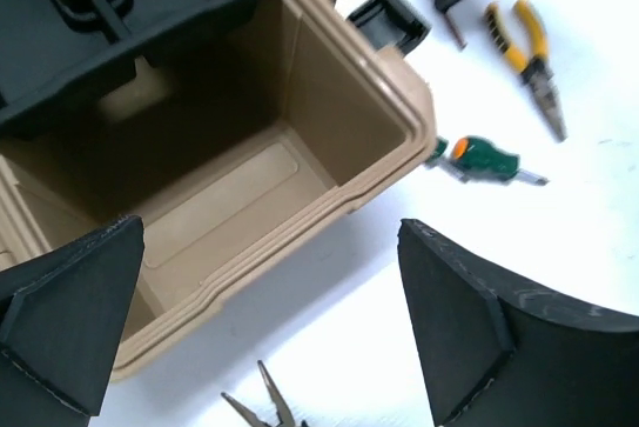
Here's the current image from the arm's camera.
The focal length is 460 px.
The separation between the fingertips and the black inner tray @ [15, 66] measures 25 cm.
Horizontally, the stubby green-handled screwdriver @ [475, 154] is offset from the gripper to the right.
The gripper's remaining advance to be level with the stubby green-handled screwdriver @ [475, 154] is 21 cm.
